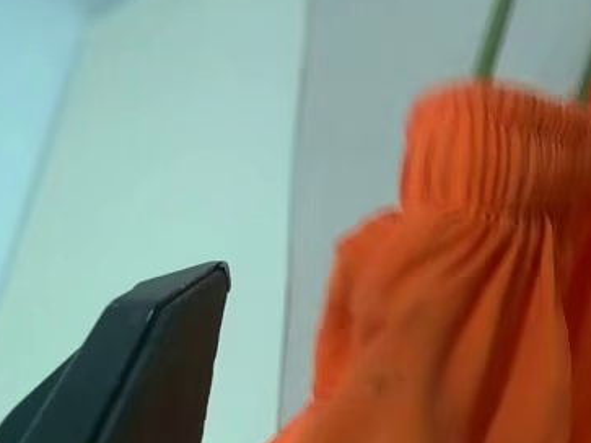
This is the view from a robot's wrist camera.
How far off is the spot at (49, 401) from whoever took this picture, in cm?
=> 6.8cm
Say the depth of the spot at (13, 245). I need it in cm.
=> 77.4cm
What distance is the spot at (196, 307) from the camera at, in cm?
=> 8.9cm
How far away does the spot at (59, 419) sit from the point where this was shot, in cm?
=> 6.6cm
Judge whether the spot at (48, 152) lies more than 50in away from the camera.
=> no
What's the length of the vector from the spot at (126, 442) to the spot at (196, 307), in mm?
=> 25mm
